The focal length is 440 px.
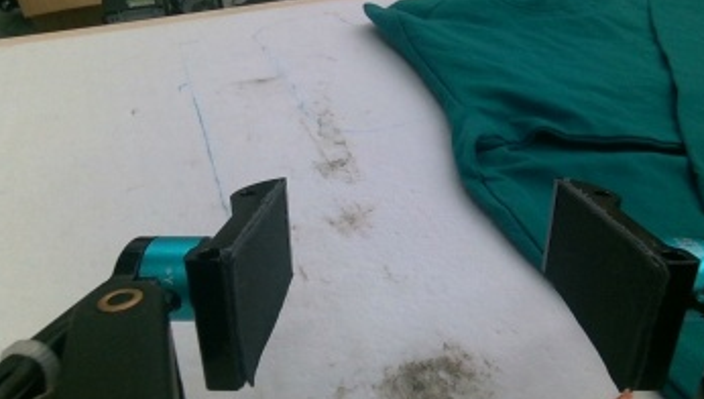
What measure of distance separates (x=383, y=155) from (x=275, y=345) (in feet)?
0.35

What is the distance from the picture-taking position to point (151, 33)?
338 mm

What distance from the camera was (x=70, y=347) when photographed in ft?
0.20

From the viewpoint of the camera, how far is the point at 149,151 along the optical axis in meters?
0.22

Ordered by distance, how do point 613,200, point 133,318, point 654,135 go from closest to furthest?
point 133,318 → point 613,200 → point 654,135

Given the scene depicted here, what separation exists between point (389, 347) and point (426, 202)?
6.9 centimetres

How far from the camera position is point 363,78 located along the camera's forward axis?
0.892ft

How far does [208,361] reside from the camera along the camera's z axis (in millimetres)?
77

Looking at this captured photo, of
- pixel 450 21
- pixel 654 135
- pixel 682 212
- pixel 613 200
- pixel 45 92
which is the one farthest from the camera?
pixel 450 21

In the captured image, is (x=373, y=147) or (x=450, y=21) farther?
(x=450, y=21)

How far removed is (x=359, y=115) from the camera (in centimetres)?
23.9

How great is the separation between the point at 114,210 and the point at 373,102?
13.8 cm

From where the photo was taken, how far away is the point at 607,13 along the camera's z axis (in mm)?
331

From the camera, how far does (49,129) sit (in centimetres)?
24.0

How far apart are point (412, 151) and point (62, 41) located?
0.28 metres

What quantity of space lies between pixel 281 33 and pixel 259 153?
0.15 m

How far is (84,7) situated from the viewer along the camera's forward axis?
180.6cm

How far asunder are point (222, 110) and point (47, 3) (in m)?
2.02

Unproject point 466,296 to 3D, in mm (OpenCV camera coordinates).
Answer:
(39, 33, 148)

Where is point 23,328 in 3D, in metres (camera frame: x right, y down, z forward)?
(-0.105, 0.042, 0.147)

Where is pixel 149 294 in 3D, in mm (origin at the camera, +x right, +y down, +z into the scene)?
(-31, 15, 70)

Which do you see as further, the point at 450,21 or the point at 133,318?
the point at 450,21

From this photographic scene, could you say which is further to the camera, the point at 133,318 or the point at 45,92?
the point at 45,92
